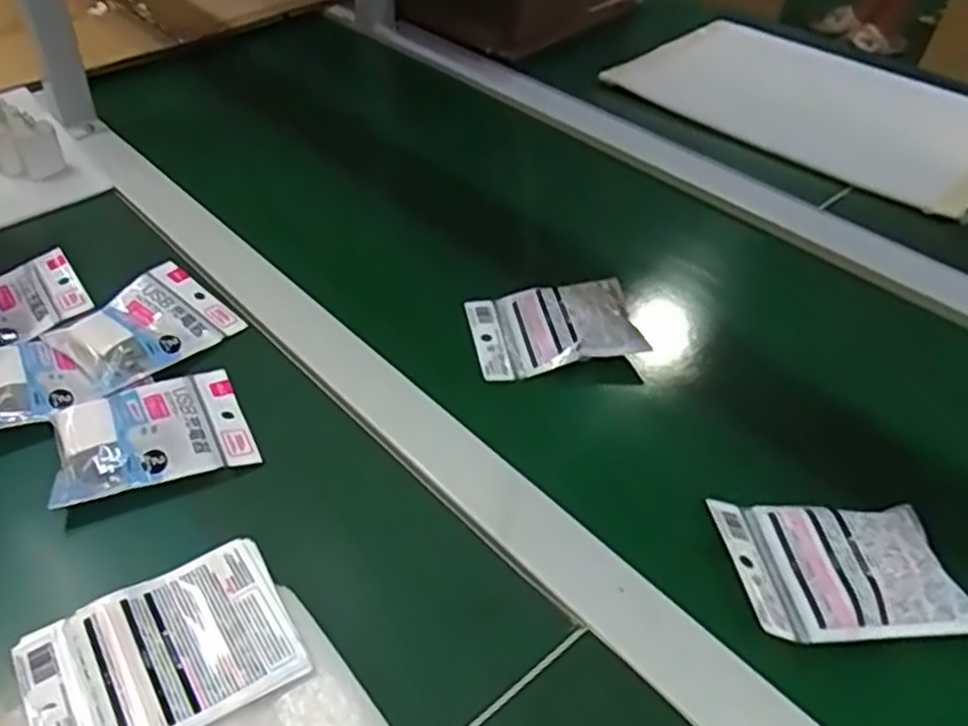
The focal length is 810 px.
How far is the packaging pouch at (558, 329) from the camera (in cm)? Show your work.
Edge pixels: (474, 345), (627, 312)
True span ≈ 12.9 cm
Span in pixels = √((627 − 474)² + (345 − 312)²) = 157 px
Depth = focal length × true span ÷ span in pixels = 810 × 12.9 ÷ 157 = 66.6 cm
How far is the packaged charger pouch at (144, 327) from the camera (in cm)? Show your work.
Edge pixels: (42, 339), (246, 324)
True span ≈ 16.3 cm
Span in pixels = √((246 − 42)² + (339 − 324)²) = 205 px
Depth = focal length × true span ÷ span in pixels = 810 × 16.3 ÷ 205 = 64.4 cm
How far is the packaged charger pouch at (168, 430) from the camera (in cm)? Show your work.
Edge pixels: (48, 506), (262, 457)
True span ≈ 15.5 cm
Span in pixels = √((262 − 48)² + (506 − 457)²) = 220 px
Depth = focal length × true span ÷ span in pixels = 810 × 15.5 ÷ 220 = 57.1 cm
